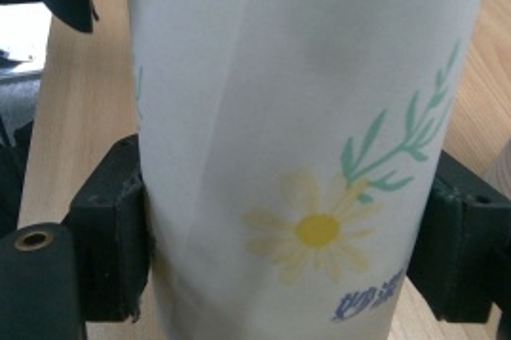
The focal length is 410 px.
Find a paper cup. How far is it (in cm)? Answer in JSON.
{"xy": [304, 6], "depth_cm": 4.7}
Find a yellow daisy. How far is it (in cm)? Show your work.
Location: (312, 236)
Endpoints: (253, 228), (358, 224)
Apparent span = sqrt((358 - 253)^2 + (228 - 224)^2) = 105 px
True span: about 1.6 cm
Depth = focal length * true span / apparent span = 410 * 1.6 / 105 = 6.2 cm
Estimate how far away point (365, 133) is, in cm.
5.5
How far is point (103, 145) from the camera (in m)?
0.256
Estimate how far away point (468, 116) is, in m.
0.260
